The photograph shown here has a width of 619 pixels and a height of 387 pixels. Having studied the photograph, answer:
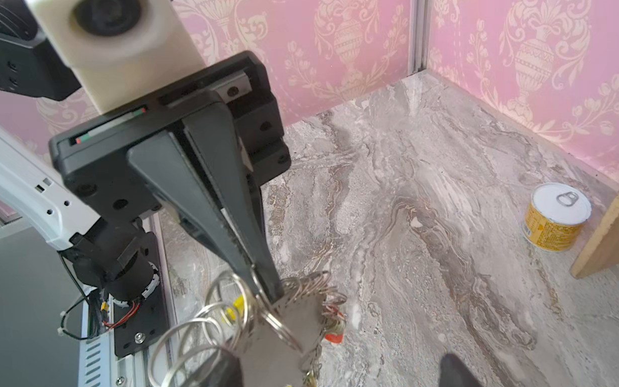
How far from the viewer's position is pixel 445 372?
0.088 m

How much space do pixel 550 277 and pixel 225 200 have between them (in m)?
0.494

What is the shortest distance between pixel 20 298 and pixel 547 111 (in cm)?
97.9

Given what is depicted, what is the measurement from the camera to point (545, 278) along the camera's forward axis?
0.452m

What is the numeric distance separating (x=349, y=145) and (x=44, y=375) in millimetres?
588

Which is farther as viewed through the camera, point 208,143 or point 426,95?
point 426,95

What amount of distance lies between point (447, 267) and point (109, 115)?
0.464 m

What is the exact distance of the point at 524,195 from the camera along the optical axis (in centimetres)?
55.0

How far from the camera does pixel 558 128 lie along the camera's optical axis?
61.8 centimetres

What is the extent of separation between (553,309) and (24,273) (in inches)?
32.49

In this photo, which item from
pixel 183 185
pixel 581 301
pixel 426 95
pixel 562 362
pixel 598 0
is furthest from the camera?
pixel 426 95

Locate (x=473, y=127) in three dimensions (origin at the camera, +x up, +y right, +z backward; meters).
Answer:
(0.131, 0.349, -0.688)

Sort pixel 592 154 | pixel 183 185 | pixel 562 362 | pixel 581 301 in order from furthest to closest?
1. pixel 592 154
2. pixel 581 301
3. pixel 562 362
4. pixel 183 185

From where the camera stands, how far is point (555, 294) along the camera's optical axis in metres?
0.435

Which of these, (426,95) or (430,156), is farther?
(426,95)

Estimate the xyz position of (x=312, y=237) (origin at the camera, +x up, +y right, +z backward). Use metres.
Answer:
(-0.067, 0.007, -0.572)

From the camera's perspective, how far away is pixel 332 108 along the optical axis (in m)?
0.815

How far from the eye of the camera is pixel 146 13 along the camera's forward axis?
0.365 ft

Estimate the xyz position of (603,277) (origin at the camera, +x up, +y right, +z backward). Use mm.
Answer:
(-108, 404, -437)

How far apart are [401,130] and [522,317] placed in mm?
413

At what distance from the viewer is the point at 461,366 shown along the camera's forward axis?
0.284ft

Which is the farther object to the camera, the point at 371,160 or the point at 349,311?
the point at 371,160

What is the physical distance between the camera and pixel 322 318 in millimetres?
151
